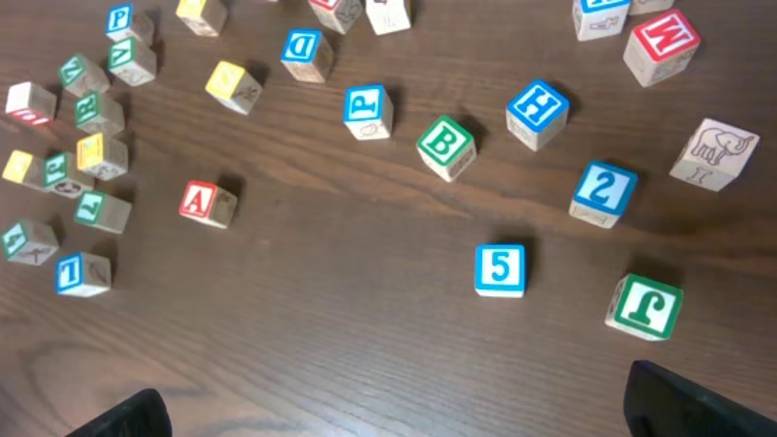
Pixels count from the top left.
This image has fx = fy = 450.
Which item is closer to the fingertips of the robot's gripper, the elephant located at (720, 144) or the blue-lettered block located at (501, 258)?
blue-lettered block
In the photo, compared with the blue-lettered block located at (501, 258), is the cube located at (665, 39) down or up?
up
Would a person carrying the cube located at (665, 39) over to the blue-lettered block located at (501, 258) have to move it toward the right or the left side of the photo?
left
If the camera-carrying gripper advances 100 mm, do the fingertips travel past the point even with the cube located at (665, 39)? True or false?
False
